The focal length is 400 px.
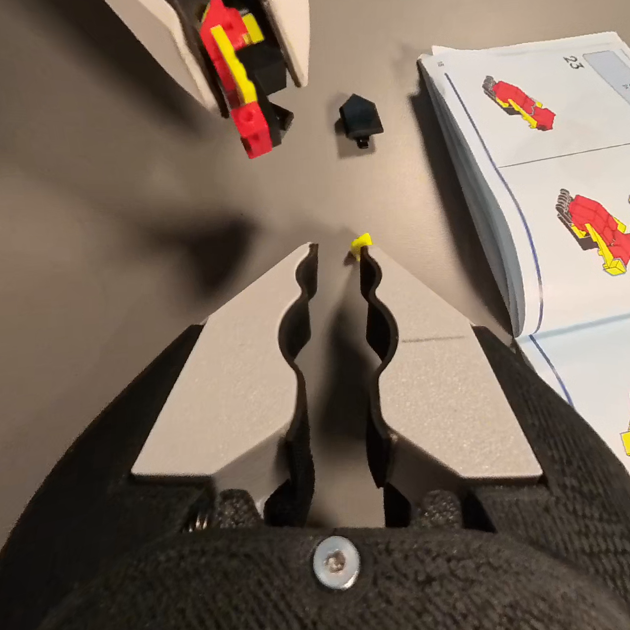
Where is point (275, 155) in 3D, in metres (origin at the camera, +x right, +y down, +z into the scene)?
(-0.016, -0.068, 0.166)

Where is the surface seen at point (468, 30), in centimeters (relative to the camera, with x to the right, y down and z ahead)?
(7.5, -13.9, 18.1)

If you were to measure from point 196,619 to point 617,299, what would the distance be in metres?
0.157

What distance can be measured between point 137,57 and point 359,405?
18.0cm

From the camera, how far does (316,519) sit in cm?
13.6

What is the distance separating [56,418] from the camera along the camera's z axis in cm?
14.4

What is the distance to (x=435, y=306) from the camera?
0.329 ft

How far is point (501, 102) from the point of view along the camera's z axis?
15.4 centimetres

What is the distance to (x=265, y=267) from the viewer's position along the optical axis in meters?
0.155

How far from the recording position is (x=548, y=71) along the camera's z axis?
0.166 m

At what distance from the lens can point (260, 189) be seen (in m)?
0.163

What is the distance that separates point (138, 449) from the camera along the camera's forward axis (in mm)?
72

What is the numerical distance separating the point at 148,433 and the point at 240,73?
91 mm

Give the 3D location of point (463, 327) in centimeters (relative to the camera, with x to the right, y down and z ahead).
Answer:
(3.6, 0.3, 9.4)

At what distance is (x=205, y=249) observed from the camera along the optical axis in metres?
0.157
